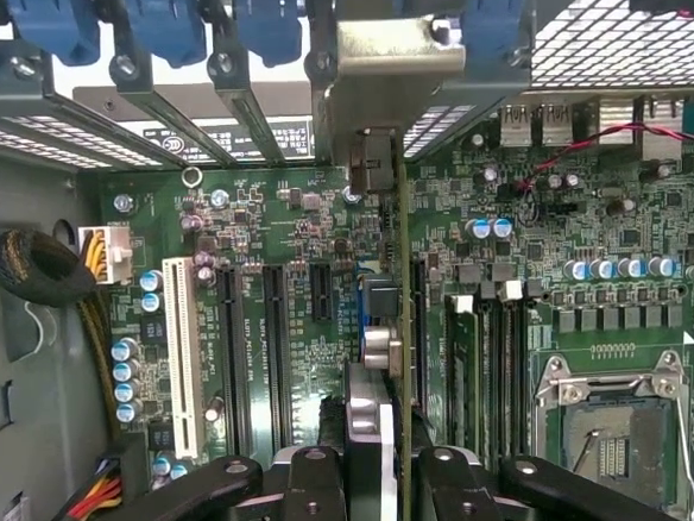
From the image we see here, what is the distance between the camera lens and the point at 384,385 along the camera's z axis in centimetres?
12.9

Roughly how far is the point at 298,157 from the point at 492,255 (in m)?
0.10

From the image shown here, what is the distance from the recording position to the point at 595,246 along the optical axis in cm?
21.7

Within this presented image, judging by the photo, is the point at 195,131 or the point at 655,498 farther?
the point at 655,498

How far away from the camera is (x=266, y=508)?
9.4 centimetres

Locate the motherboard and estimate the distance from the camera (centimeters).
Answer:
(284, 288), 20.8 centimeters

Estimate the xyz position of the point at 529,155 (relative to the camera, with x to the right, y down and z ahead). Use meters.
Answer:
(0.082, -0.047, 0.211)

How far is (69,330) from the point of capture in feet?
0.62

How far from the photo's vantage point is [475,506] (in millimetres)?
84

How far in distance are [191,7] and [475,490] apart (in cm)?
10.6

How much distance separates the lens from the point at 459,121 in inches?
5.26

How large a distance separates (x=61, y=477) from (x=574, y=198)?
0.24 m

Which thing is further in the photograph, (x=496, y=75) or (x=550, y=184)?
(x=550, y=184)

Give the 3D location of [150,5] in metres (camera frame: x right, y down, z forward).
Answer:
(-0.035, -0.045, 0.083)

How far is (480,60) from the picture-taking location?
9.8 cm

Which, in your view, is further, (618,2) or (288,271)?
(288,271)

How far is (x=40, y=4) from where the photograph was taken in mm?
82

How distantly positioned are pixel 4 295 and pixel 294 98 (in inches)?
4.67

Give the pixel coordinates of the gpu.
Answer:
[382, 343]
